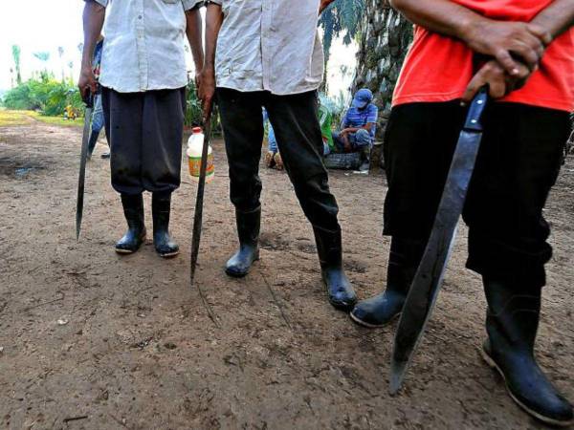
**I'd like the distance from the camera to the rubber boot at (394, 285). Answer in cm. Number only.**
170.3

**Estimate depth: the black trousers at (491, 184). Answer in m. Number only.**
1.361

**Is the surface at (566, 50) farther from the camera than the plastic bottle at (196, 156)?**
no

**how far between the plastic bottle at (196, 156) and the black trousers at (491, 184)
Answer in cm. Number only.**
140.3

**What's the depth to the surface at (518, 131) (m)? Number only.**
1.301

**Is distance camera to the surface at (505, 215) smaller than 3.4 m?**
yes

